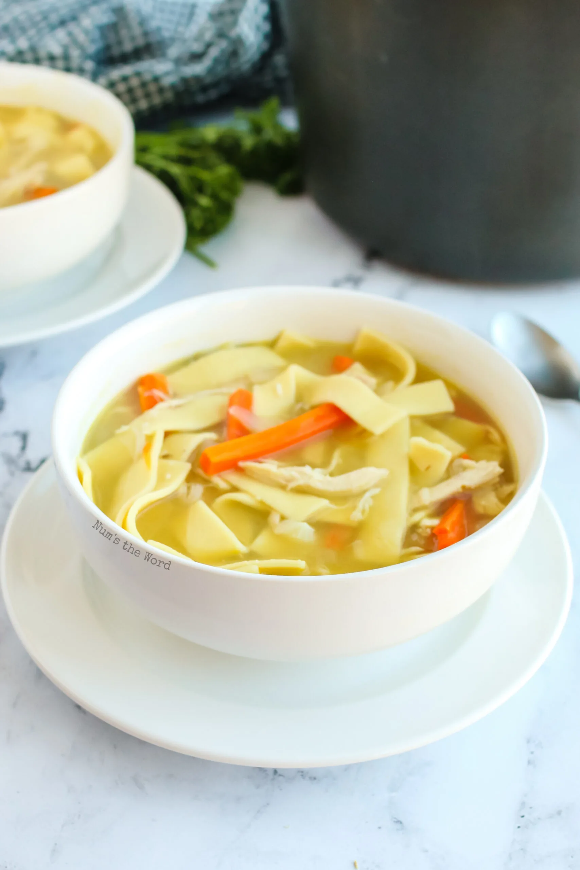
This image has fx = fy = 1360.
The picture puts the shredded chicken piece seen at (315, 477) at a depth of 43.4 centimeters.
Of the two, the white ceramic bowl seen at (271, 597) and the orange carrot stick seen at (270, 438), the one nearest the camera is the white ceramic bowl.
From the viewpoint of this photo, the bowl of chicken noodle soup seen at (296, 468) is 43.7 centimeters away.
distance from the wide flat noodle seen at (388, 499) to the green herb sprig seen at (222, 165) is roughly 29.8 centimeters
The estimated depth of the green herb sprig from the camera is 67.3 centimeters.
Going straight from the orange carrot stick seen at (270, 438) to the white ceramic bowl seen at (271, 597) covers 9.0 centimeters.
